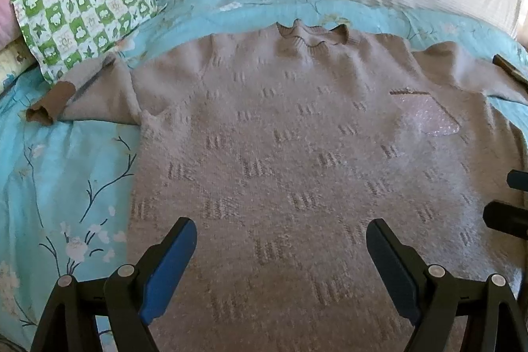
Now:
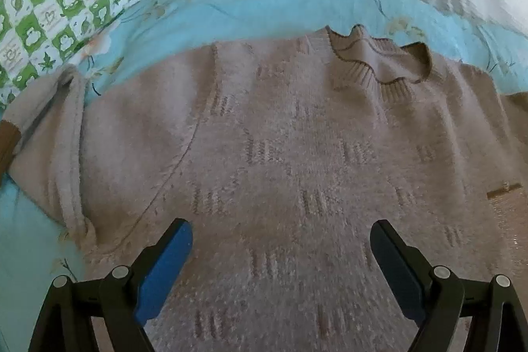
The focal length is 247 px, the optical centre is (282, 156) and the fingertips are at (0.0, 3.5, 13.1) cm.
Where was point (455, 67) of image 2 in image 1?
[370, 35]
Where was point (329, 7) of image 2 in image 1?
[281, 14]
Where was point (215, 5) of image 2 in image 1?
[207, 18]
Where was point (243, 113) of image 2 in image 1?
[230, 62]
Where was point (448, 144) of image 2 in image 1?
[353, 68]
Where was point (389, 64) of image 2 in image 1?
[316, 38]
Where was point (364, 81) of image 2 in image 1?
[297, 45]
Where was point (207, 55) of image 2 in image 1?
[207, 39]
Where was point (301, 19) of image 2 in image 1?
[262, 23]
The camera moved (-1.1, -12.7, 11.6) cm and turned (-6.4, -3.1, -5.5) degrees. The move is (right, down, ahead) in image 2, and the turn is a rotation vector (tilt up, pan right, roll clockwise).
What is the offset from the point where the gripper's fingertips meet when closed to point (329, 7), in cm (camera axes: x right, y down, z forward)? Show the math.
In image 1: (281, 14)
Lens distortion: too large to triangulate
Depth: about 25.3 cm
Right of the camera: about 5.7 cm
Down from the camera: about -17.8 cm
Offset = (right, down, depth) - fingertips = (5.7, -17.8, 25.3) - (0.0, 3.5, 13.1) = (5.7, -21.3, 12.2) cm
Is that point where the fingertips would close? no
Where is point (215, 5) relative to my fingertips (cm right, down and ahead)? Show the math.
In image 1: (207, 18)
Lens distortion: too large to triangulate
Depth: about 24.9 cm
Right of the camera: about -8.1 cm
Down from the camera: about -18.1 cm
Offset = (right, down, depth) - fingertips = (-8.1, -18.1, 24.9) - (0.0, 3.5, 13.1) = (-8.1, -21.6, 11.8) cm
Is that point where the fingertips would close? no
